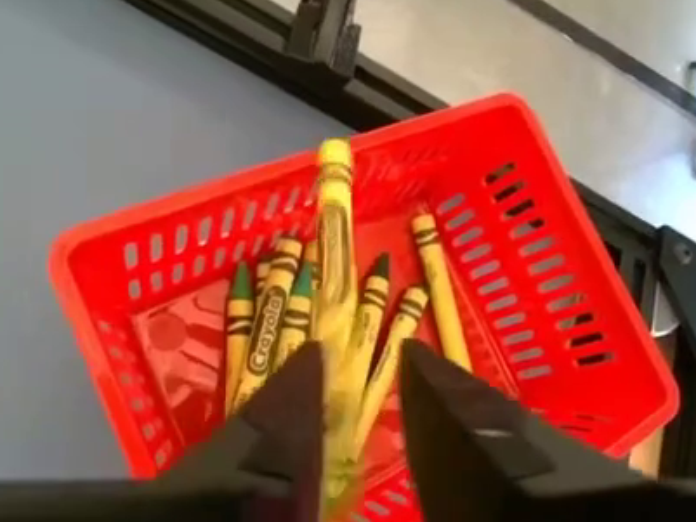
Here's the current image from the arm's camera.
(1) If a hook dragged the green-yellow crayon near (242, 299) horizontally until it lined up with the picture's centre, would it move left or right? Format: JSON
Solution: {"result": "right"}
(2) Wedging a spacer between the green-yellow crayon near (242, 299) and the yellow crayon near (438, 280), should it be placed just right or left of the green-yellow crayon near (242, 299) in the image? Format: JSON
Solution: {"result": "right"}
